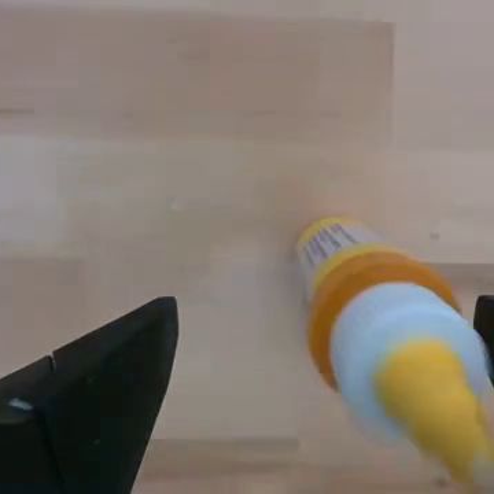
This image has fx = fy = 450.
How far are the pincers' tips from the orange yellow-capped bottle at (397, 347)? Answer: about 32mm
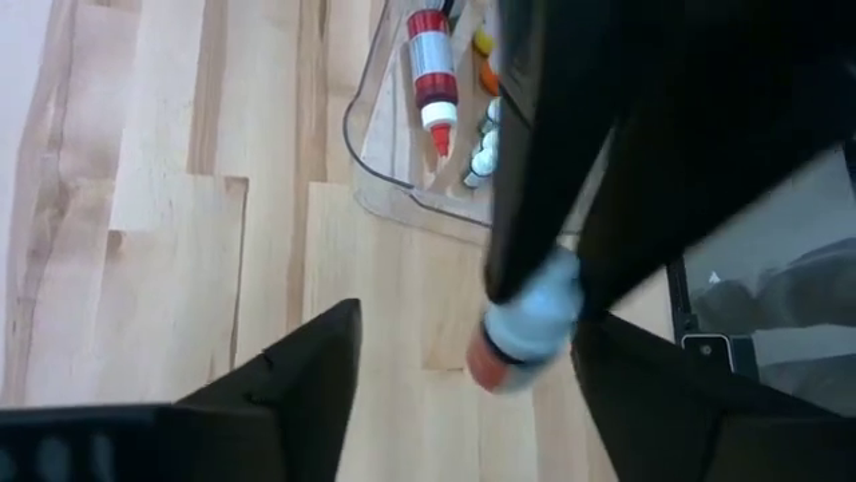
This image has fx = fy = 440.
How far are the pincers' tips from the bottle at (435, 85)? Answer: about 268mm
